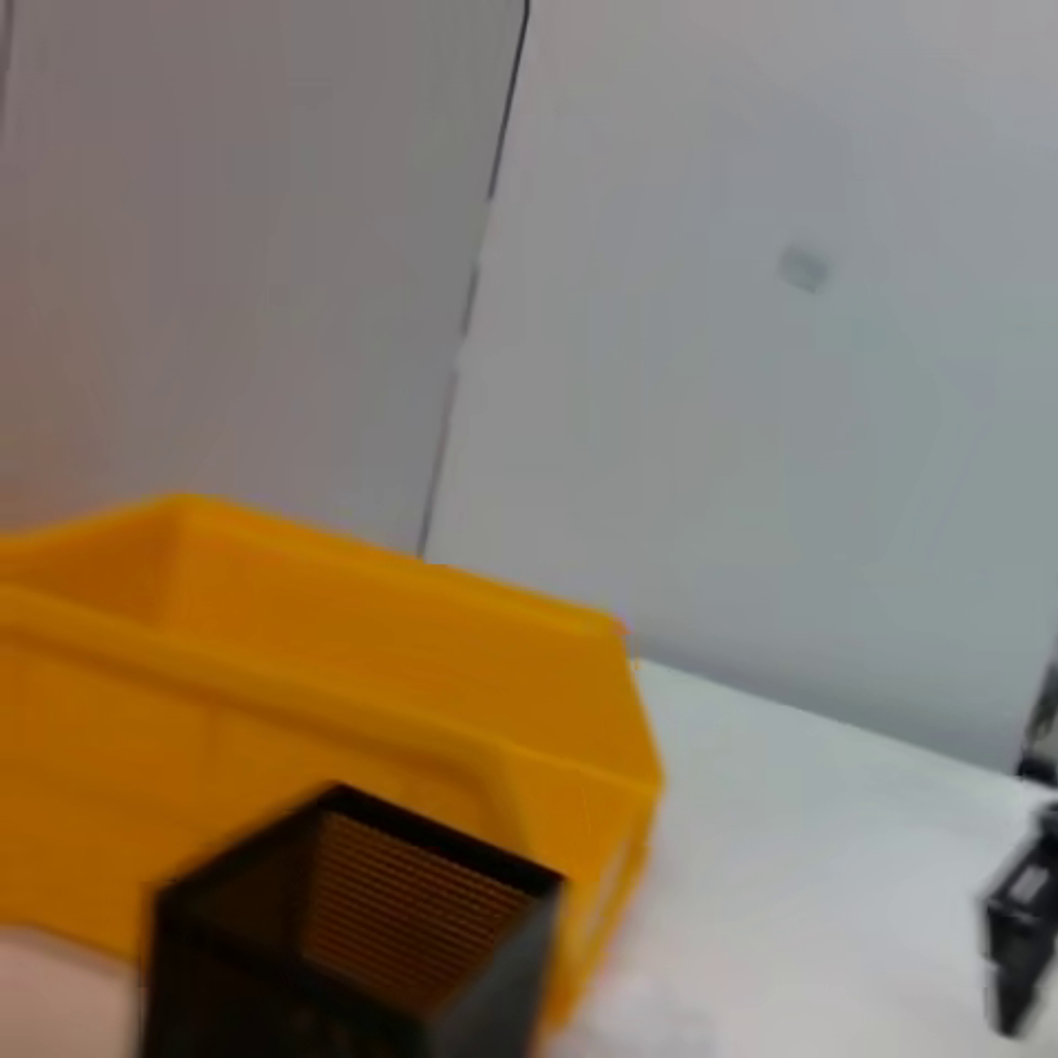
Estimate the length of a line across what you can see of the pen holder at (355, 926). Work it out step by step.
Physical size ≈ 9.2 cm
Edge pixels: (155, 922), (554, 922)
Size in pixels = 554 − 155 = 399 px
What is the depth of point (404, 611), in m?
0.522
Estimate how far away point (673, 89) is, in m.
0.785
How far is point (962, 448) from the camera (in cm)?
80.0
